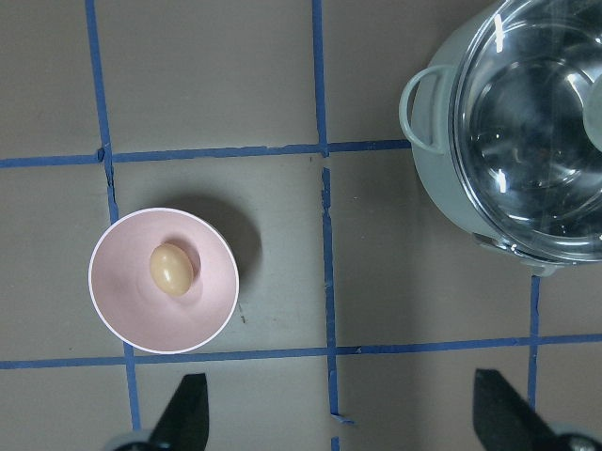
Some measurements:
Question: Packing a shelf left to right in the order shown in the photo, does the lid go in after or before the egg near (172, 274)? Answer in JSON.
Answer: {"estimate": "after"}

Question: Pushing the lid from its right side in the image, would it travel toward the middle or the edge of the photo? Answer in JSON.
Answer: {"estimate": "the middle"}

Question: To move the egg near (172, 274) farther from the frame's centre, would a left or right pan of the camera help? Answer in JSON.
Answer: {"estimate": "right"}

